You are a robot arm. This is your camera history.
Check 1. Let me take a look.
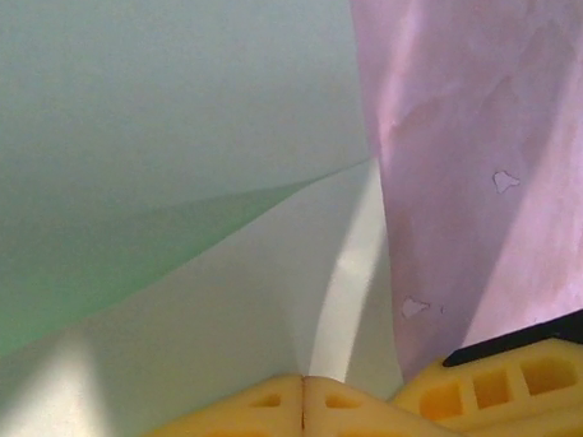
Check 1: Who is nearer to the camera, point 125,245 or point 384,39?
point 125,245

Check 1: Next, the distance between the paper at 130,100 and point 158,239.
0.021 m

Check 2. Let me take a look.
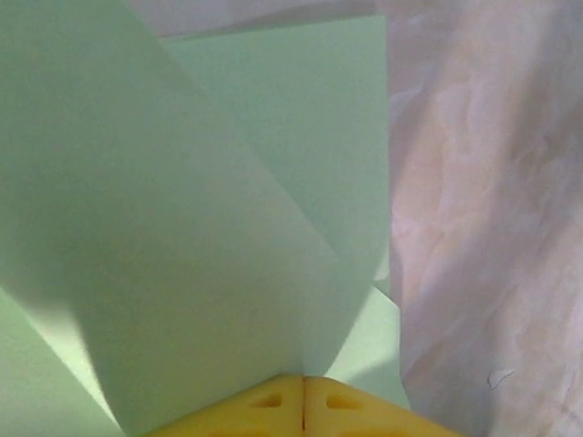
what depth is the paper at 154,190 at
0.066 m

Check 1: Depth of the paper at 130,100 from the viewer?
0.073 m

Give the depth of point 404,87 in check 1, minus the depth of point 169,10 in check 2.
0.051 m

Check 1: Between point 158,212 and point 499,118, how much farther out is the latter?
0.065 m

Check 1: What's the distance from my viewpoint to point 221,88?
0.082 m

